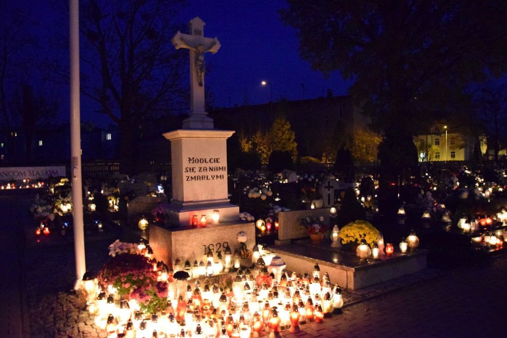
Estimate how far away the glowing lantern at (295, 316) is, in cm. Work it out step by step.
Edge pixels: (294, 303), (294, 332)
Actual span ~ 37.7 cm
Apparent span = 332 - 303 = 29 px
Focal length ~ 440 px
Distance = focal length * actual span / apparent span = 440 * 37.7 / 29 = 572.0 cm
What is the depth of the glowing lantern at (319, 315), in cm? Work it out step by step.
Edge pixels: (318, 305), (318, 322)
Actual span ~ 24.0 cm
Apparent span = 322 - 305 = 17 px
Distance = focal length * actual span / apparent span = 440 * 24.0 / 17 = 621.2 cm
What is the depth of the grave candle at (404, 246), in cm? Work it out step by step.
Edge pixels: (403, 240), (403, 253)
Actual span ~ 25.2 cm
Apparent span = 253 - 240 = 13 px
Distance = focal length * actual span / apparent span = 440 * 25.2 / 13 = 852.9 cm
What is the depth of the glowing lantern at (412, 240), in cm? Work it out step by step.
Edge pixels: (410, 230), (416, 248)
Actual span ~ 35.8 cm
Apparent span = sqrt((416 - 410)**2 + (248 - 230)**2) = 19 px
Distance = focal length * actual span / apparent span = 440 * 35.8 / 19 = 829.1 cm
